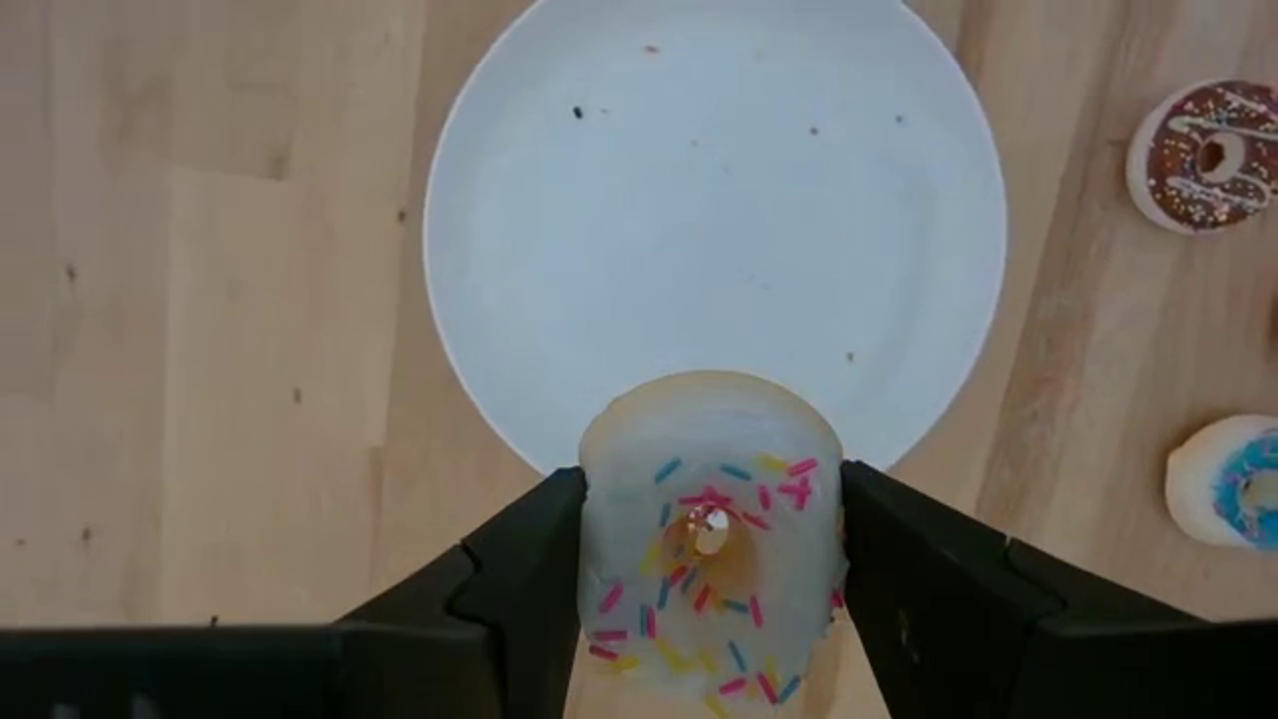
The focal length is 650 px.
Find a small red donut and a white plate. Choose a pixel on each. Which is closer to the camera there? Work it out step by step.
Small red donut: pixel (1205, 142), depth ≈ 21.0 cm
White plate: pixel (747, 226), depth ≈ 23.4 cm
Depths: 21.0 < 23.4
Answer: small red donut
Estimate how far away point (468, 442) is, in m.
0.257
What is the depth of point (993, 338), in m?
0.240
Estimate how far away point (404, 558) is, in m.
0.267
